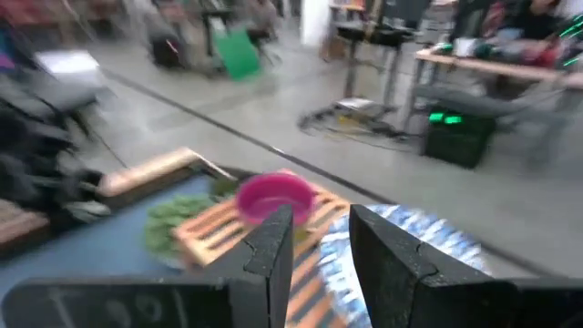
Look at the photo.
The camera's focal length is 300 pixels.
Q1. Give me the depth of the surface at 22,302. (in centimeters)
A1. It's 4 centimeters away.

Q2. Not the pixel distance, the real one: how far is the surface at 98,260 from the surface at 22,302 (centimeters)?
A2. That's roughly 71 centimeters.

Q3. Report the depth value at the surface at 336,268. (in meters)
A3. About 0.38 meters.

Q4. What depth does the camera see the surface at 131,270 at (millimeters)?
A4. Roughly 599 millimeters from the viewpoint.

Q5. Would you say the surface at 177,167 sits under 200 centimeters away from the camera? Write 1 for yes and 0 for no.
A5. 1

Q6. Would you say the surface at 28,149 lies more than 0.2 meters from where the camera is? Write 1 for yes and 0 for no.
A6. 1

